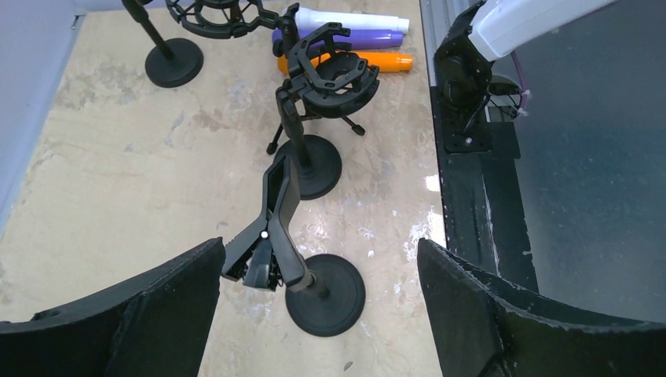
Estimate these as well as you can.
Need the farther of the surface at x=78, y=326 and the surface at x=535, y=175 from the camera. the surface at x=535, y=175
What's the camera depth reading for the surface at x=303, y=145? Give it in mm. 468 mm
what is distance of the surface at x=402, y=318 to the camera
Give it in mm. 452 mm
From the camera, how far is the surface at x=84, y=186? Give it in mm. 562 mm
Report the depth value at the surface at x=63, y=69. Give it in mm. 665 mm
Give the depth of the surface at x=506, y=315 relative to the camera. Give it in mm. 72 mm
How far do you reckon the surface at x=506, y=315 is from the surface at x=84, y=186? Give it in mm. 676 mm
